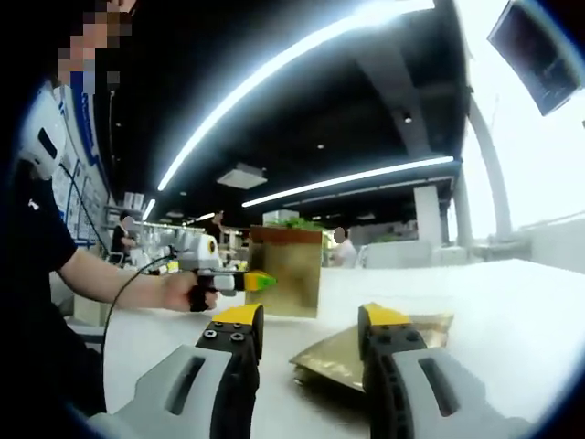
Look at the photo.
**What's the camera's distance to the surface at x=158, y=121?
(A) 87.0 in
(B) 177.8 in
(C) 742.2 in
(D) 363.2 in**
A

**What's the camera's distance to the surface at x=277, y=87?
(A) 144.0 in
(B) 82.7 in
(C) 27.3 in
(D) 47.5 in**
B

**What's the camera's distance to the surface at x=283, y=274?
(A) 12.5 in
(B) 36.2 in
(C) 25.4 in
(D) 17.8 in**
A

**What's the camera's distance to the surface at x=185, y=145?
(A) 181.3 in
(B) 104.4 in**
B

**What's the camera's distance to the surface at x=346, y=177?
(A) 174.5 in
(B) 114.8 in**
A

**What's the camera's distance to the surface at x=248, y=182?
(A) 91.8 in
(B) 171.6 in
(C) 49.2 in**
B

